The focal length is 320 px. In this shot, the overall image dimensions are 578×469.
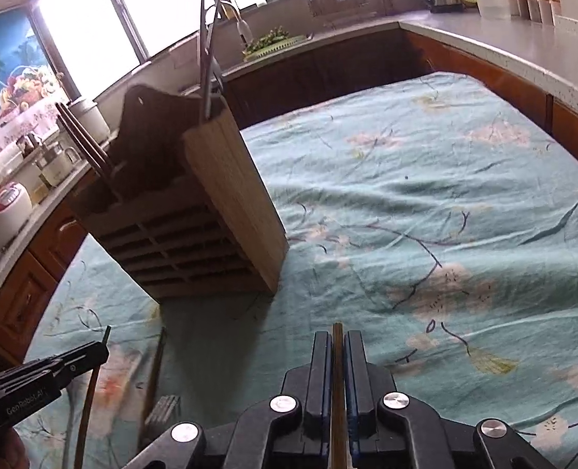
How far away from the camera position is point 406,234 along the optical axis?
23.4 centimetres

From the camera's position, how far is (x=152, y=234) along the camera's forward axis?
8.89 inches

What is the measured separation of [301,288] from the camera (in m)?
0.24

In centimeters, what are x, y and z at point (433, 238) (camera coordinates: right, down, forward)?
(10.7, 0.2, 22.0)

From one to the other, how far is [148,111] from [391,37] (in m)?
1.11

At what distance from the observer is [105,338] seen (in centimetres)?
29.0

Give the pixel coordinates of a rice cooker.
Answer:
(5,213)

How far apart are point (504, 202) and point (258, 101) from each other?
46.47 inches

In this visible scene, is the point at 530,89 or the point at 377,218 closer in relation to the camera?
the point at 377,218

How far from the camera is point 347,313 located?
0.671 feet

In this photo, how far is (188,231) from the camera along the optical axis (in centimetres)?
21.5

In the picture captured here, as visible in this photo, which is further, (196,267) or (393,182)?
(393,182)

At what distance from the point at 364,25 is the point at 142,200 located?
1.23 m

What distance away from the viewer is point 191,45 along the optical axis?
1.52m

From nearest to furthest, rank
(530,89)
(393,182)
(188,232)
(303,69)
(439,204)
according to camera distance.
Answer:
1. (188,232)
2. (439,204)
3. (393,182)
4. (530,89)
5. (303,69)

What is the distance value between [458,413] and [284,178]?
30.8cm

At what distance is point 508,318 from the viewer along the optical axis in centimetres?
15.0

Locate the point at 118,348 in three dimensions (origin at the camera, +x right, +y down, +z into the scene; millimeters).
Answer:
(-178, 110, 277)
